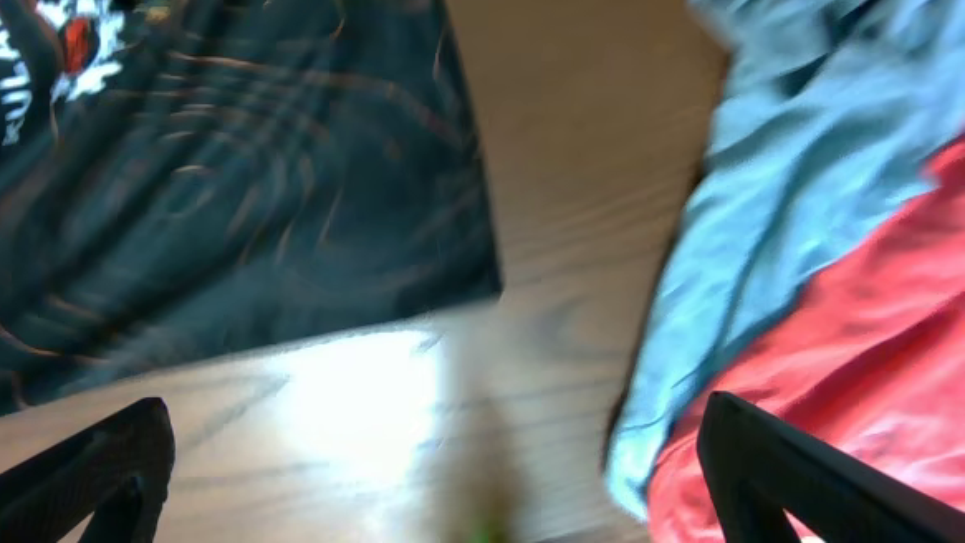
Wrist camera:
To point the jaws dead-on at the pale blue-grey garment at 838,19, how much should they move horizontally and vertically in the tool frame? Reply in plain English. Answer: To center the pale blue-grey garment at 838,19 on the tool axis, the gripper moves 171 mm right and 64 mm up.
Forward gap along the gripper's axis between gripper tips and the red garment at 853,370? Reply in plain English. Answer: Depth-wise, along the approach, the red garment at 853,370 lies in front of the fingers by 167 mm.
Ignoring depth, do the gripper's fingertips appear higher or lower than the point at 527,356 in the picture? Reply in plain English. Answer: In the picture, the gripper's fingertips appear lower than the point at 527,356.
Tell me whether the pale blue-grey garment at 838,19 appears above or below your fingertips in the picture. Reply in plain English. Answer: In the picture, the pale blue-grey garment at 838,19 is above the fingertips.
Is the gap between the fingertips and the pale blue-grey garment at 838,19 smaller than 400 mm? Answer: Yes
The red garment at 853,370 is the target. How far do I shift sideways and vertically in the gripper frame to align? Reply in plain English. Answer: To center the red garment at 853,370 on the tool axis, the gripper moves 231 mm right and 114 mm down.
